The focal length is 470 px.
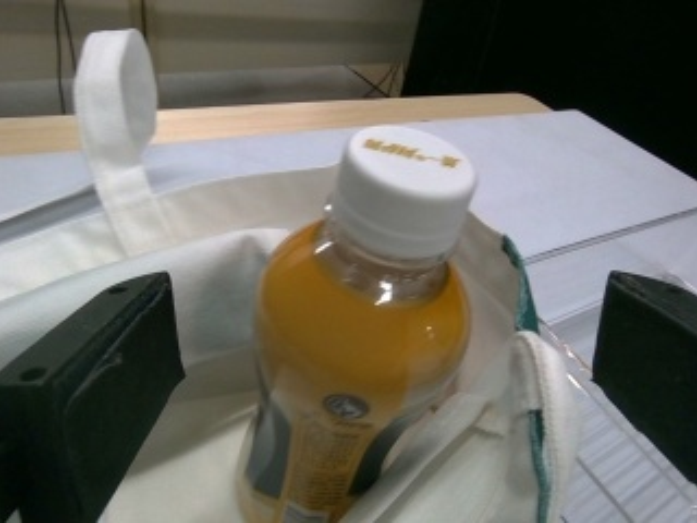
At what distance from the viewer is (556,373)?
127 mm

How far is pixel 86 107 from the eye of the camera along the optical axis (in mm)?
219

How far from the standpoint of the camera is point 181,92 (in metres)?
1.497

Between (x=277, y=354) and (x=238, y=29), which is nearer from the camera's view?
(x=277, y=354)

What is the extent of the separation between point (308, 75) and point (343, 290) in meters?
1.711

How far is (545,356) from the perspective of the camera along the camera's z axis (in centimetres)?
12.9

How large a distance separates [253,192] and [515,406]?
14.9cm

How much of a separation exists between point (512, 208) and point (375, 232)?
0.357 meters

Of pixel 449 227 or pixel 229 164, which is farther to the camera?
pixel 229 164

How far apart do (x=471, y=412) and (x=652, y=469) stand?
16.2 centimetres

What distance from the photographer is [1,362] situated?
141 mm

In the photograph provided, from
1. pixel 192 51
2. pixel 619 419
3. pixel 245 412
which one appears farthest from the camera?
pixel 192 51

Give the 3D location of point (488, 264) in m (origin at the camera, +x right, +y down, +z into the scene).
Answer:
(0.052, 0.001, 0.177)

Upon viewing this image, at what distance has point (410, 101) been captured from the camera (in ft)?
1.997

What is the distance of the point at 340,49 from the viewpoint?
1.675 metres

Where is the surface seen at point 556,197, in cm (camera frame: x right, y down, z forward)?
(20.0, -6.2, 45.7)

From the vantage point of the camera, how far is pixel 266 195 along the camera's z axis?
225mm
